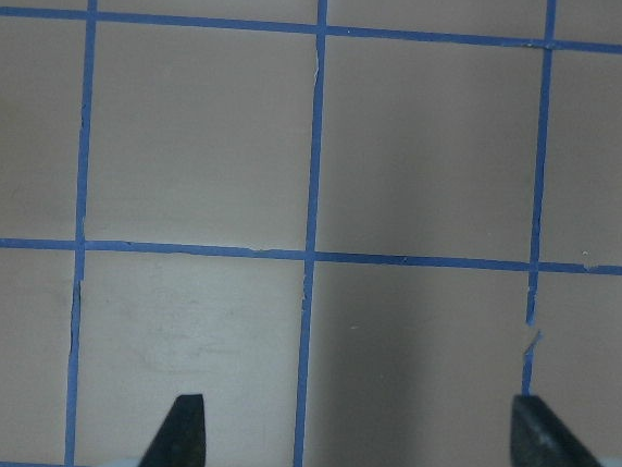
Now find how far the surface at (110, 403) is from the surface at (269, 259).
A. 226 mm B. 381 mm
A.
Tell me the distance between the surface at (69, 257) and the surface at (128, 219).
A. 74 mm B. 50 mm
A.
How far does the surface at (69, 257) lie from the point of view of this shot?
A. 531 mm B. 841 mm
A.
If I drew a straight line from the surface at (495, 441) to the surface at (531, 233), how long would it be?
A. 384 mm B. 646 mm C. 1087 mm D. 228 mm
D.
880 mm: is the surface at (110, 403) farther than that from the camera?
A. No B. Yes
A.
